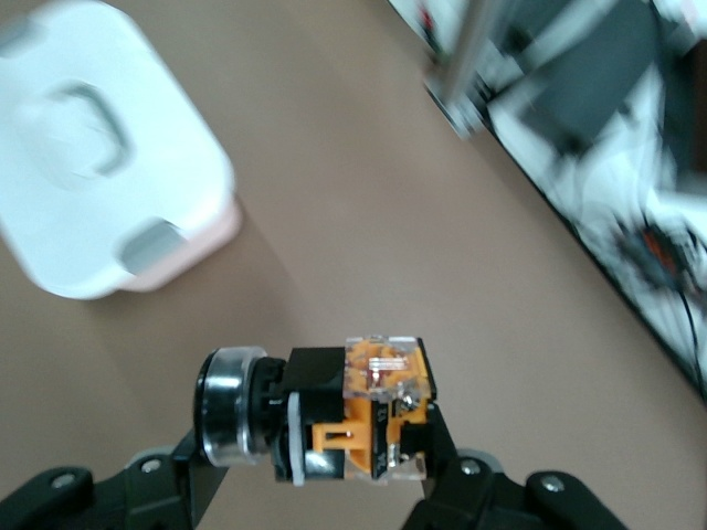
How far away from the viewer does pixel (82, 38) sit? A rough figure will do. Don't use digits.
twenty inches
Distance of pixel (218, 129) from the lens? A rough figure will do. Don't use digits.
twenty-six inches
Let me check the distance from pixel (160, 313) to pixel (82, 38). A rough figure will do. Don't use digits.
fourteen inches
